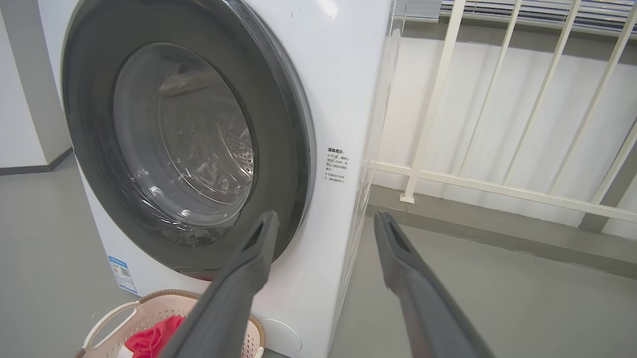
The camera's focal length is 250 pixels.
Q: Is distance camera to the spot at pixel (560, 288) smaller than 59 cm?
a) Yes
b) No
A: b
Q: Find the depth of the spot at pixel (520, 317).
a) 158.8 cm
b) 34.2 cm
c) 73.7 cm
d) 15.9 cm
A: c
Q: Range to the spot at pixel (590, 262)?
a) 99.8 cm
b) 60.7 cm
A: a
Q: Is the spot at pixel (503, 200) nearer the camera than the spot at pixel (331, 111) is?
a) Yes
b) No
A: b
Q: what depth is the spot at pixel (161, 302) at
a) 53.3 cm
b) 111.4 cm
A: a
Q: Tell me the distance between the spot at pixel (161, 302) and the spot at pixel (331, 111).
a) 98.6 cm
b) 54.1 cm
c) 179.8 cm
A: b
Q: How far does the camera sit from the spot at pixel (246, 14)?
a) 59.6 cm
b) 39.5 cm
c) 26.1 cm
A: c
